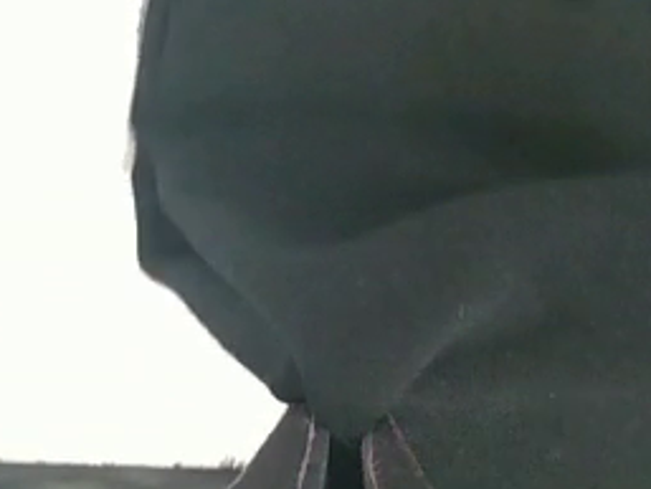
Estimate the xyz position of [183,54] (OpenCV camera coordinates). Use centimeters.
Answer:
(-3.6, -4.8, 25.6)

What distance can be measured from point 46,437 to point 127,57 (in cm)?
12.4

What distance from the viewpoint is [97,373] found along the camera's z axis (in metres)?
0.302

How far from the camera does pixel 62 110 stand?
0.261m

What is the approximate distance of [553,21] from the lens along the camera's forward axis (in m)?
0.273

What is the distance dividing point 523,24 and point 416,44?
0.031 meters

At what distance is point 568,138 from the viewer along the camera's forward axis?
11.23 inches

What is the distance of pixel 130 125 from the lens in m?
0.268

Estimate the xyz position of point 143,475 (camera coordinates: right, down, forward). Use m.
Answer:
(-0.060, 0.077, 0.327)

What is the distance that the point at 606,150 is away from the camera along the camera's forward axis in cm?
29.1

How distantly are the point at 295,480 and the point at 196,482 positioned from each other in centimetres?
23.2

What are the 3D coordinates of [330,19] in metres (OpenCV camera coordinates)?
(0.001, -0.057, 0.257)

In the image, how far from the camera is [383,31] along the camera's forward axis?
261 mm

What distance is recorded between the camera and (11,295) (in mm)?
281

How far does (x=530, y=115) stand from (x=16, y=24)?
0.452ft

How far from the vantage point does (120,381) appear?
1.005 feet
